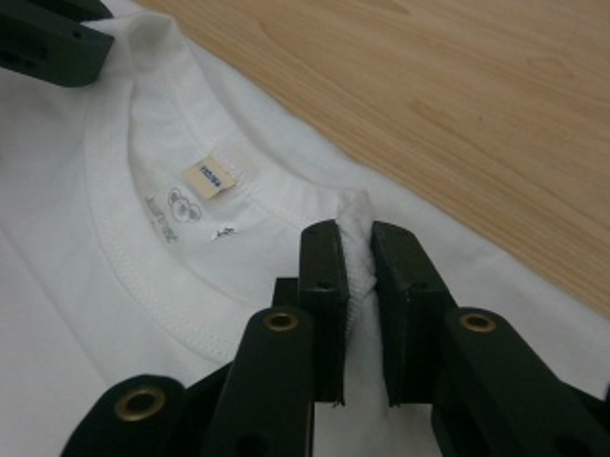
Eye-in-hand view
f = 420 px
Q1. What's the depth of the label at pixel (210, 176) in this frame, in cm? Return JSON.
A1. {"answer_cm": 14.3}

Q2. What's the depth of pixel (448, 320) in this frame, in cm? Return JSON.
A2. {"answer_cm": 6.9}

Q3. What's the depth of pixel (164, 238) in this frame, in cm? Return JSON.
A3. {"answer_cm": 13.1}

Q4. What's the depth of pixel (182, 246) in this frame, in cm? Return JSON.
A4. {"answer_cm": 12.9}

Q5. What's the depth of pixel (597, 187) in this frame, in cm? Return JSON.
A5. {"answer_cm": 15.3}

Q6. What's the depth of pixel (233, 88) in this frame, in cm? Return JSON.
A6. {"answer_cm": 17.1}

